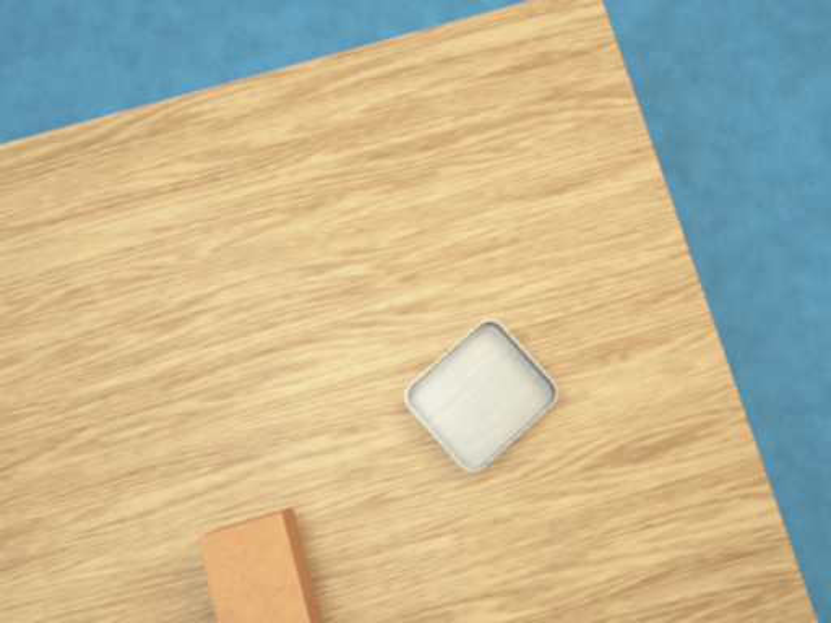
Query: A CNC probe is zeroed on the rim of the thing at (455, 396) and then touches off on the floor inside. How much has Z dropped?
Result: 2.8 cm
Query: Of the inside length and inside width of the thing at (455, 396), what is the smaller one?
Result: 11.6 cm
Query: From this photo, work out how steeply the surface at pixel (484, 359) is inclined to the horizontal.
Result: 0°
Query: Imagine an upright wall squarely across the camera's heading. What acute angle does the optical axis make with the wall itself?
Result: 9°
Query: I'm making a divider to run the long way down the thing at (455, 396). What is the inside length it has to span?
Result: 13.4 cm
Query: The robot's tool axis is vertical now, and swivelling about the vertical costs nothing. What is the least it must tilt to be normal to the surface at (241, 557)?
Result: 0°
